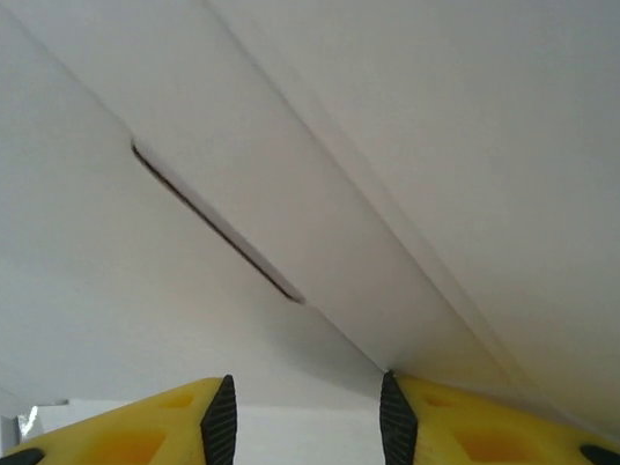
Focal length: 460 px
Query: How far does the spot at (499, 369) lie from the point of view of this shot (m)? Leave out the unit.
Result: 0.075
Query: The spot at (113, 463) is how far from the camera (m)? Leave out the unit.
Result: 0.068
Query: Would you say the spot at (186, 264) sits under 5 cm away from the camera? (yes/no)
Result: No.
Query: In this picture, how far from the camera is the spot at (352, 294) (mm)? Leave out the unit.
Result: 76
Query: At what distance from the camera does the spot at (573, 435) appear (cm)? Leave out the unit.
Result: 6.5
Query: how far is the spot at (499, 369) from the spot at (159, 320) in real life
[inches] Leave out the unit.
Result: 3.1
